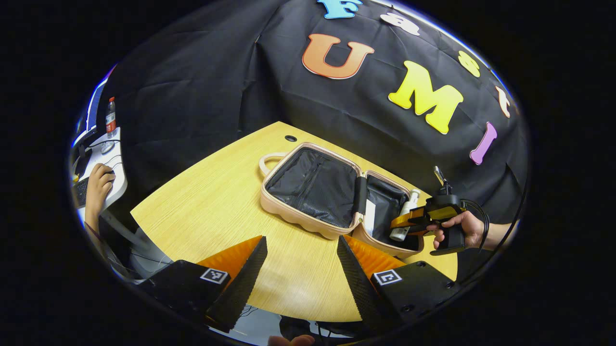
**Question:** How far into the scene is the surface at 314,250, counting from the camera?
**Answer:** 28.1 centimetres.

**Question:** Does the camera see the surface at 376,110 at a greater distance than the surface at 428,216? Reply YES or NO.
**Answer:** YES

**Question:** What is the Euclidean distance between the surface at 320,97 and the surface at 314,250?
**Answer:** I'd say 65.6 centimetres.

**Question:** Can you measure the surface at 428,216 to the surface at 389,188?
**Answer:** I get 24.7 centimetres.

